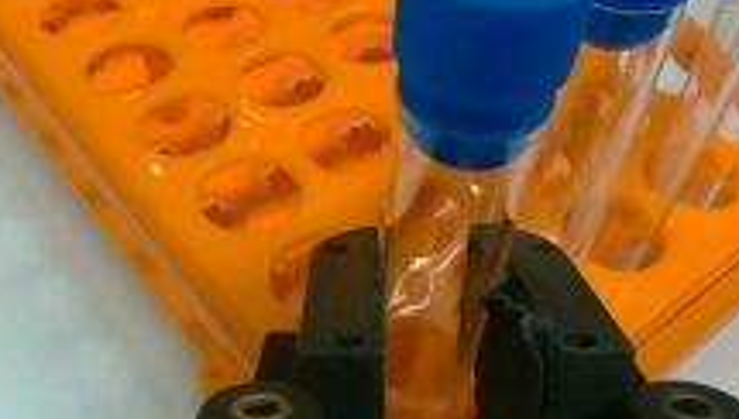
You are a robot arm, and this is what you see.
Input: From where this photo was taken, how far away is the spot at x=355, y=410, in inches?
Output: 3.0 in or so.
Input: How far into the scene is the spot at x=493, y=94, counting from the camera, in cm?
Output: Looks like 6.5 cm.
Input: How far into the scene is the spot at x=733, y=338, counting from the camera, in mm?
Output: 174 mm from the camera.
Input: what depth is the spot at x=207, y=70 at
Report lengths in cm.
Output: Looks like 15.6 cm.
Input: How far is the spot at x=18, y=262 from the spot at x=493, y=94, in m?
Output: Close to 0.154 m.
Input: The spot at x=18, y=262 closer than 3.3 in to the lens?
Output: no
